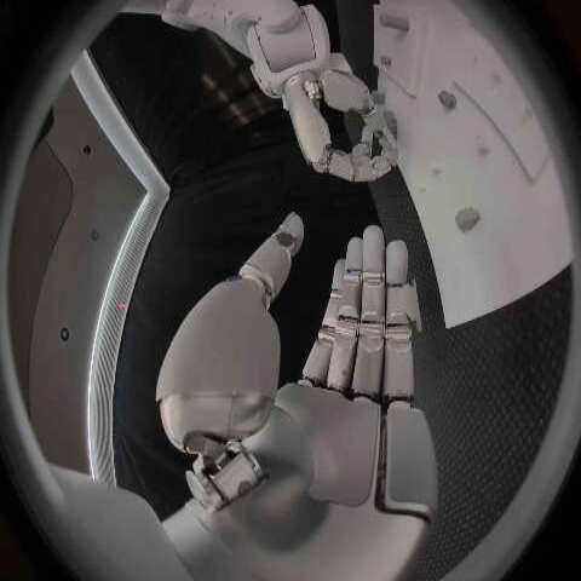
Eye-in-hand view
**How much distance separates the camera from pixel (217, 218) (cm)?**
Pixel (217, 218) sits 114.6 cm from the camera.

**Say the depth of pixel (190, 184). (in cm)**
Pixel (190, 184) sits 151.0 cm from the camera.

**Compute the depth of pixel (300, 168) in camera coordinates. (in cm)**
Pixel (300, 168) is at a depth of 109.6 cm.

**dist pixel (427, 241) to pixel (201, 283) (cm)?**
The vector from pixel (427, 241) to pixel (201, 283) has a length of 109.4 cm.

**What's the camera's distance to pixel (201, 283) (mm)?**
The estimated depth of pixel (201, 283) from the camera is 960 mm.

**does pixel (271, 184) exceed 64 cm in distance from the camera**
Yes.

